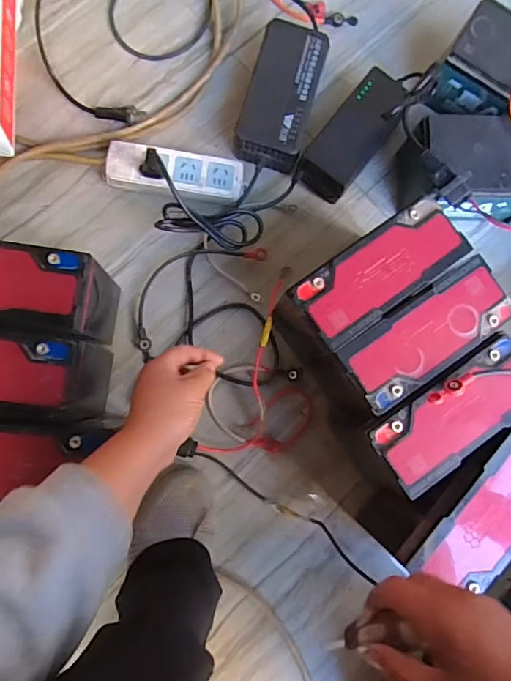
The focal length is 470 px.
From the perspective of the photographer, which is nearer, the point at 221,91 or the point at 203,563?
the point at 203,563

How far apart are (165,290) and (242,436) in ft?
0.684

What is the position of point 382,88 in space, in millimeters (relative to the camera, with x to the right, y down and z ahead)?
(164, -325, 606)

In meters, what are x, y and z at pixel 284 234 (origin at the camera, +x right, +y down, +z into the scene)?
(0.038, -0.140, 0.622)

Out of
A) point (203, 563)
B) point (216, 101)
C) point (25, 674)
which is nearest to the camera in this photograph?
point (25, 674)

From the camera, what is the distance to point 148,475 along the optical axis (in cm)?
36.6

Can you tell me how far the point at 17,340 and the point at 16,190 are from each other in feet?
0.890

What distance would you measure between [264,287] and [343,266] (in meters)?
0.178

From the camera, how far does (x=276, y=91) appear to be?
585mm

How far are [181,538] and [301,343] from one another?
26.8cm

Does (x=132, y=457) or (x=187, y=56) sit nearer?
(x=132, y=457)

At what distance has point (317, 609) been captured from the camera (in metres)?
0.575

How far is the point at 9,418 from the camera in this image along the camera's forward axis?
0.412 m

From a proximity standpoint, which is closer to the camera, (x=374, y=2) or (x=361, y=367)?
(x=361, y=367)

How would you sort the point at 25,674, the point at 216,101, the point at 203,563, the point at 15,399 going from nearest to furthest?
the point at 25,674 < the point at 15,399 < the point at 203,563 < the point at 216,101

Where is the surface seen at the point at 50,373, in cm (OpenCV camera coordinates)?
(-18.3, 3.0, 41.8)

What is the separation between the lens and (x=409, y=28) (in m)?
0.673

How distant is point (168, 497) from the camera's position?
557 millimetres

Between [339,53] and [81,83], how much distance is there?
13.87 inches

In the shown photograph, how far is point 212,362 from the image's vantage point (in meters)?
0.462

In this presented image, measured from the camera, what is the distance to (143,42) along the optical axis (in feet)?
2.073

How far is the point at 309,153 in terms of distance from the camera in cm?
58.9

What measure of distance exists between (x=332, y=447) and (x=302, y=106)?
0.430 metres
